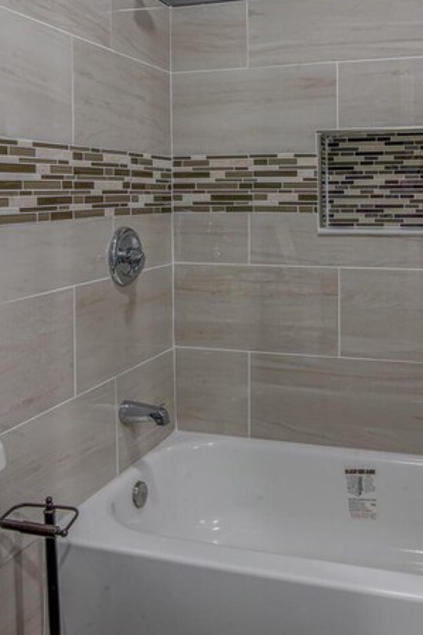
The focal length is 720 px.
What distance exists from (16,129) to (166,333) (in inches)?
42.8

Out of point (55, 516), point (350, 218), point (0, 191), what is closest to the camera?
point (0, 191)

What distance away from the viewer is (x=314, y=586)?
178cm

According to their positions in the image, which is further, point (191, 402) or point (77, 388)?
point (191, 402)

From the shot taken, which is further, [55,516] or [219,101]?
[219,101]

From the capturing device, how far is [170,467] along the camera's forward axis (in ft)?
8.36

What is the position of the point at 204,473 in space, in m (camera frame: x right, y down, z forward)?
(-0.02, 0.52, 2.62)

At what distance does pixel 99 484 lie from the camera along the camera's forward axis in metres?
2.23

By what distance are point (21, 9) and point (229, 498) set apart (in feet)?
5.68

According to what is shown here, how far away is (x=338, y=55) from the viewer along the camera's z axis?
2299 millimetres

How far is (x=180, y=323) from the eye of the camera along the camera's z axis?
8.78 feet

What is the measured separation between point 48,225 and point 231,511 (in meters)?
1.25

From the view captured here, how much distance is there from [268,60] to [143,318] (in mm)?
985

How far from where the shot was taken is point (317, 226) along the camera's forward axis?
7.99 feet

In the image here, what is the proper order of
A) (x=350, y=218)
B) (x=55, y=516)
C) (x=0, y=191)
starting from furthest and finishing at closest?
(x=350, y=218) > (x=55, y=516) > (x=0, y=191)

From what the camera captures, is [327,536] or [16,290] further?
[327,536]

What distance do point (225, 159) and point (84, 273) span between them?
75 cm

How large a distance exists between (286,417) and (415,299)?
24.4 inches

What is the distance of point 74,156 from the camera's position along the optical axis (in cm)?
197

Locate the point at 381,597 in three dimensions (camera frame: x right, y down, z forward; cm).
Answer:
(39, 62, 173)

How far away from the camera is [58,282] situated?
194 centimetres

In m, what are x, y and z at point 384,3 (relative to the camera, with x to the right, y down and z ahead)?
(0.57, -1.03, 2.21)

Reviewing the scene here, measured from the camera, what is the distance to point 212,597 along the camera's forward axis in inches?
73.5
